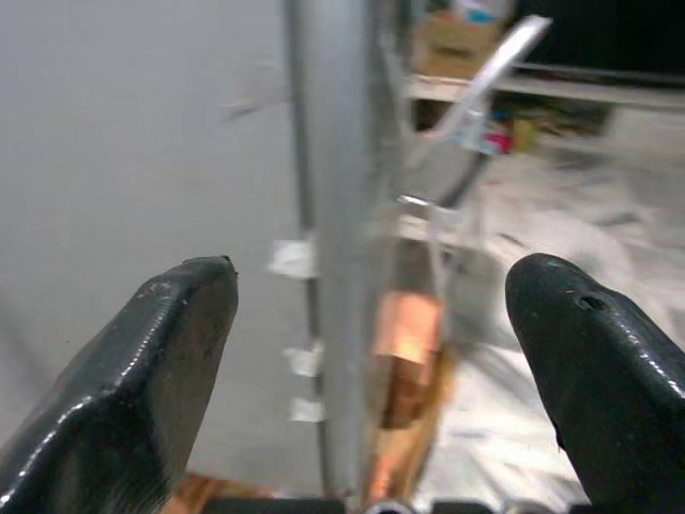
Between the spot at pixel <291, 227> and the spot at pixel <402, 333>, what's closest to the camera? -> That's the spot at pixel <291, 227>.
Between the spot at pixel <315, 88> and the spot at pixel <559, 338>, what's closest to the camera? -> That's the spot at pixel <559, 338>.
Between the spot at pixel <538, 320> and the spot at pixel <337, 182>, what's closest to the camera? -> That's the spot at pixel <538, 320>.
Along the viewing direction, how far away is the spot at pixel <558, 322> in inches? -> About 3.2 in.
